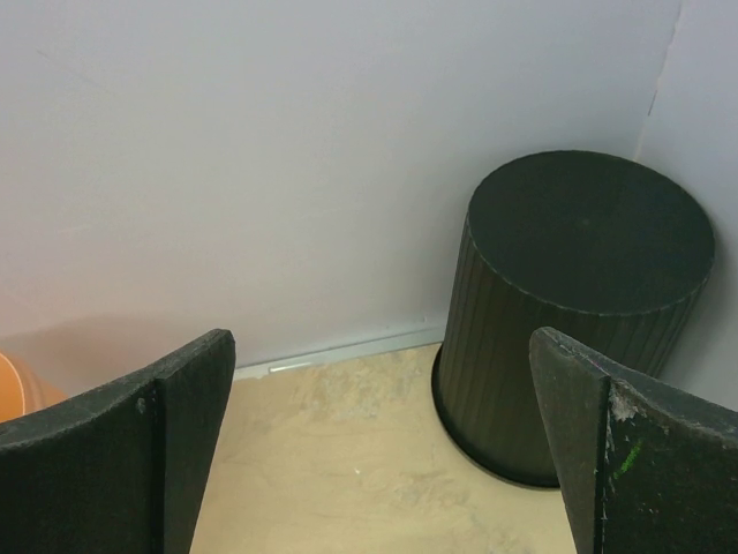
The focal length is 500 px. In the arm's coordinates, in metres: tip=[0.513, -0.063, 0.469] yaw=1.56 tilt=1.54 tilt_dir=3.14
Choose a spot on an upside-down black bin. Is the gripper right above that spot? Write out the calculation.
Upside-down black bin: at (580, 300)
Spot straight below the gripper: below the image
Gap right in the image ≈ 0.107 m
Gap up in the image ≈ 0.116 m
Image right, in the arm's axes = (cos(yaw), sin(yaw)) = (cos(1.56), sin(1.56)) = (0.011, 1.000)
Image up, in the arm's axes = (-sin(yaw), cos(yaw)) = (-1.000, 0.011)
Move = gap right × image right + gap up × image up = 0.107 × (0.011, 1.000) + 0.116 × (-1.000, 0.011) = (-0.115, 0.108) m
Goal = tip + move = (0.513, -0.063) + (-0.115, 0.108) = (0.398, 0.045) m
Distance to move = √((-0.115)² + 0.108²) = 0.158 m
Lined up (within 0.02 m)? 0.158 ≥ 0.02, so no
